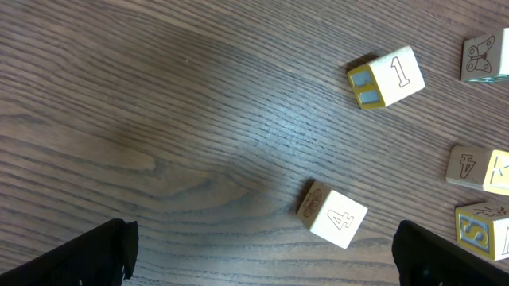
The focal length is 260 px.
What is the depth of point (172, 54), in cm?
17.1
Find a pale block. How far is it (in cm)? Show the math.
Pixel: (331, 214)
Endpoints: (304, 200), (356, 229)
Apparent size = √((356 - 304)² + (229 - 200)²) = 60 px
Physical size ≈ 3.8 cm
Distance = focal length · physical size / apparent size = 260 · 3.8 / 60 = 16.5 cm
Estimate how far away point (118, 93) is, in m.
0.168
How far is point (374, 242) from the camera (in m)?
0.201
